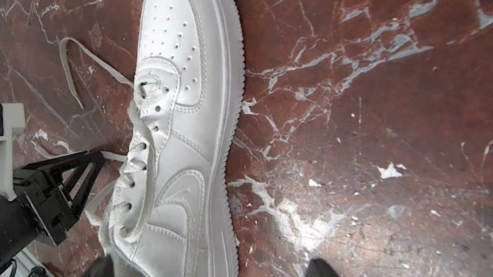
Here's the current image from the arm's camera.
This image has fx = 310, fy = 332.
Operator: Relative to my gripper, is the sneaker near (180,121) on the left or the right?
Robot: Left.
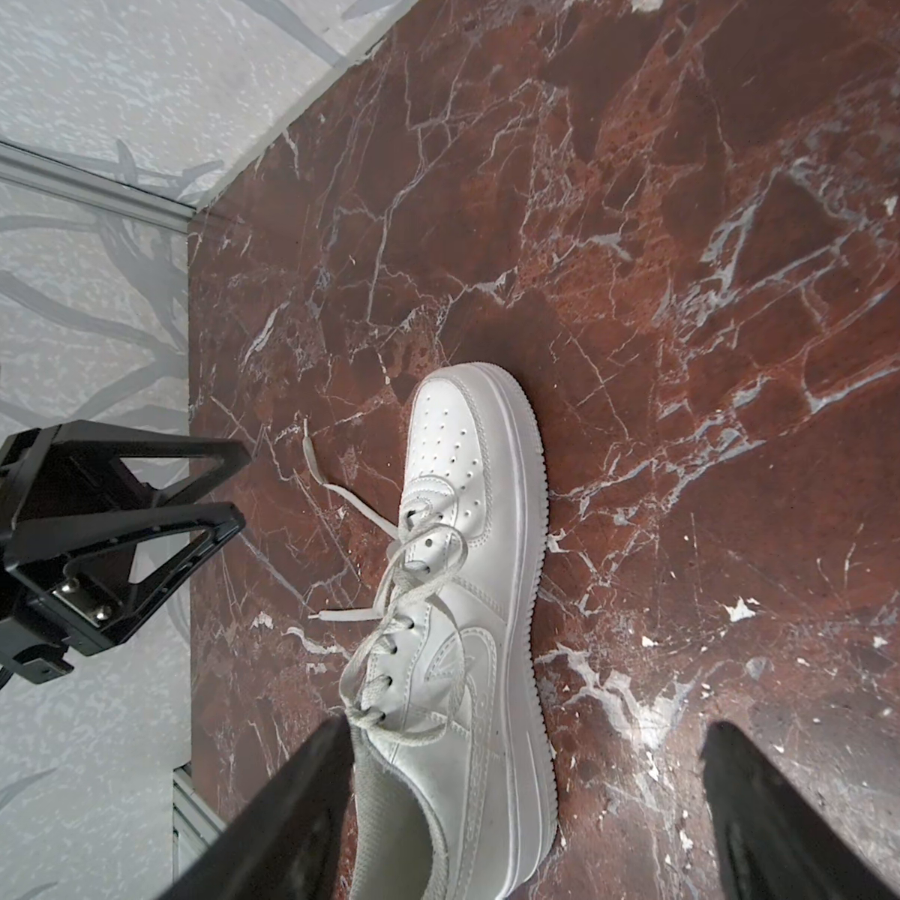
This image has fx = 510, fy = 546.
Operator: Relative to my gripper, is the shoe near (481,593) on the left or the right?
Robot: Left.
